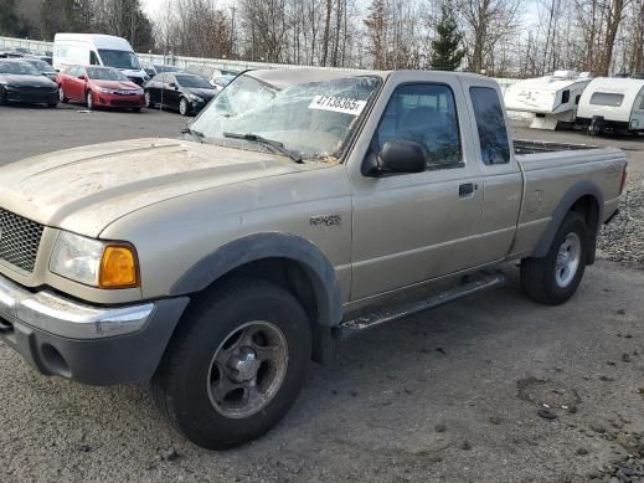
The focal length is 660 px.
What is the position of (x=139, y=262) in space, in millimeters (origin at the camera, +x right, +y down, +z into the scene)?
(-780, 90, 2812)

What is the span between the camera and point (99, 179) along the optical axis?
131 inches

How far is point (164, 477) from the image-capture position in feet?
10.1

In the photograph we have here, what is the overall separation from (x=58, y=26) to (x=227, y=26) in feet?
76.5

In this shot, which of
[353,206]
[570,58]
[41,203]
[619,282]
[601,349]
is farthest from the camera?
[570,58]

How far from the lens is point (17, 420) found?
3.43 m

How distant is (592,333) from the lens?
211 inches

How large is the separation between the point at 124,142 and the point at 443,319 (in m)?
2.85

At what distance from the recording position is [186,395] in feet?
10.0

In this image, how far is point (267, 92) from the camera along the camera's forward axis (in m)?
4.41

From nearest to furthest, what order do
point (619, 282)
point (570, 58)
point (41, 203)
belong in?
point (41, 203), point (619, 282), point (570, 58)

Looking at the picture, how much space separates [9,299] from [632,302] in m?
5.39

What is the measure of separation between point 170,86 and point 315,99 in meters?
21.4

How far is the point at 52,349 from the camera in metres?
2.86

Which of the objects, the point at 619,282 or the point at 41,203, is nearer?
the point at 41,203

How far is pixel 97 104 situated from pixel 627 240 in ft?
64.0

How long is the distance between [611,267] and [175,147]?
17.6 ft

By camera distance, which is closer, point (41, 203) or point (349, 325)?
point (41, 203)

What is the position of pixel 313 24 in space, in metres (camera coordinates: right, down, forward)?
(-0.66, -16.05, 49.36)

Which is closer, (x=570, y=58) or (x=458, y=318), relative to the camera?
(x=458, y=318)

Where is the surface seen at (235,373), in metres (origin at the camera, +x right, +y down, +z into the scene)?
(-0.43, 0.66, 3.30)

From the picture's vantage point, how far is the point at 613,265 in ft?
24.9

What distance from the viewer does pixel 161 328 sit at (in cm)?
287
